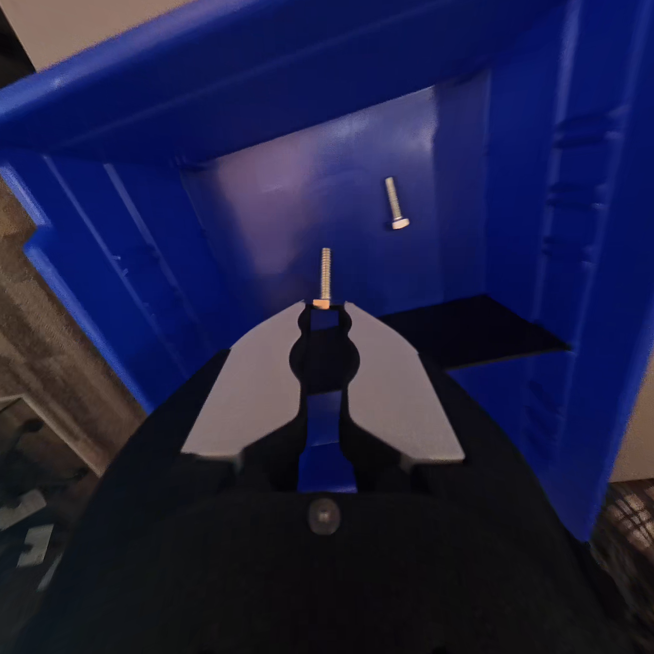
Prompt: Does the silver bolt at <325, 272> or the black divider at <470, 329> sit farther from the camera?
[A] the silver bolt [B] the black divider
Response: B

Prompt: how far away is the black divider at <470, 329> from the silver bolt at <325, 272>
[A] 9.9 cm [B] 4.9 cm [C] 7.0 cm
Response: A

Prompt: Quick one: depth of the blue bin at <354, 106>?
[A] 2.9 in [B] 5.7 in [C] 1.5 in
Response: B

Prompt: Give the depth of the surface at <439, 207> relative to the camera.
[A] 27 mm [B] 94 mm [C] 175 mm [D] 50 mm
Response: C

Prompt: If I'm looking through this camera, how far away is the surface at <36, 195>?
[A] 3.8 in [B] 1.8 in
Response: A

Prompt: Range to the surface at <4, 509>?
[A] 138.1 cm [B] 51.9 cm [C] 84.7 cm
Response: A

